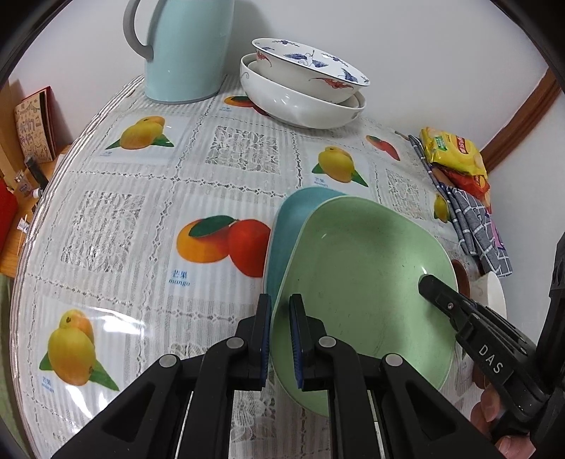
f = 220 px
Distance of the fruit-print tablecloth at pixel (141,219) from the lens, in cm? 15.8 cm.
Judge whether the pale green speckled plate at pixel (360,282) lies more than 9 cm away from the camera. Yes.
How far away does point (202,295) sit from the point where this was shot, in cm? 15.1 cm.
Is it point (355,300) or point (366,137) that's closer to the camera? Point (355,300).
